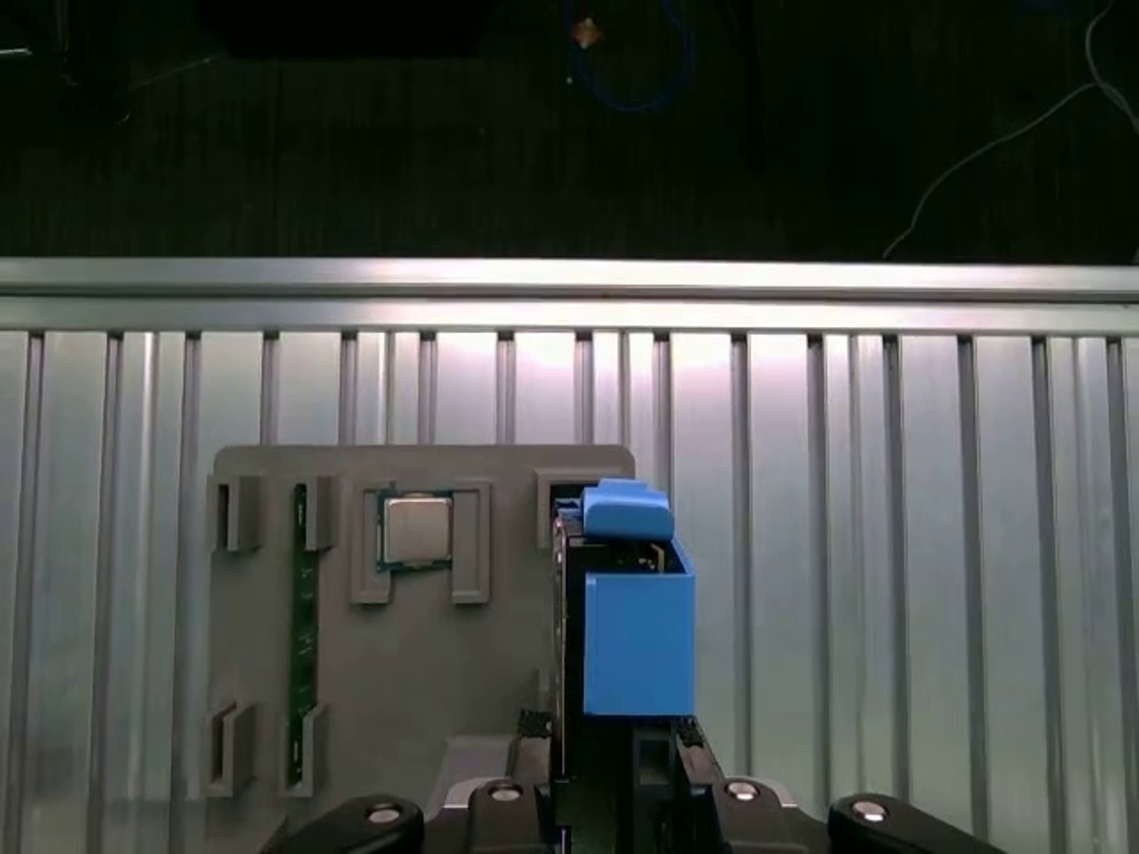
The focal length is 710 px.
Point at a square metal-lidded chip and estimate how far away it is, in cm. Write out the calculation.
Pixel: (417, 520)
Edges: (383, 530), (451, 530)
Size in pixels = 451 − 383 = 68 px
True size ≈ 3.1 cm
Depth = focal length × true size ÷ size in pixels = 710 × 3.1 ÷ 68 = 32.4 cm
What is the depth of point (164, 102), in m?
1.17
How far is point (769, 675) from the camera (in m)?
0.35
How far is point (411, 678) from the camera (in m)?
0.34
